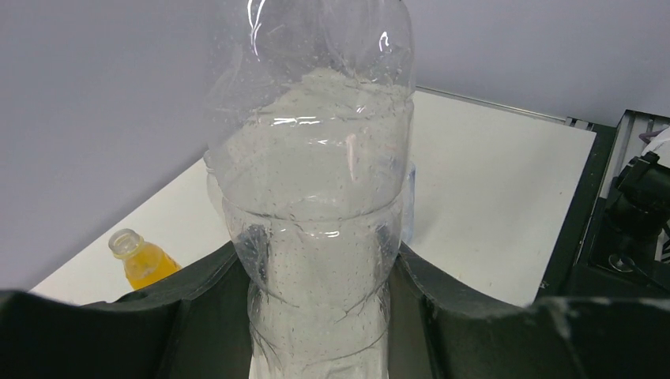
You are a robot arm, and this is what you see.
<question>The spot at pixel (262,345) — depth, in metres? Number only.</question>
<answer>0.112</answer>
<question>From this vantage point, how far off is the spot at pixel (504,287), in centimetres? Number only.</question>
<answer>48.3</answer>
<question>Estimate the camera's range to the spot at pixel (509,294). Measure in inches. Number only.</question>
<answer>18.7</answer>
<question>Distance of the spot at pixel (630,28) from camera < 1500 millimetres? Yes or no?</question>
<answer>yes</answer>
